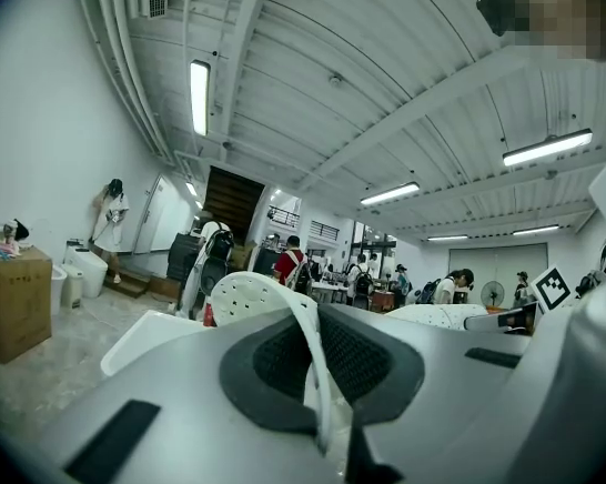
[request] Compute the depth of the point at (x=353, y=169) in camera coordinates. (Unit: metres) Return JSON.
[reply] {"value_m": 2.6}
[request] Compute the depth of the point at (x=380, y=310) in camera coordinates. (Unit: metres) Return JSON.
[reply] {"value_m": 4.5}
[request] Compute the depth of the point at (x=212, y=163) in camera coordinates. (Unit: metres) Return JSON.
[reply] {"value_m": 2.8}
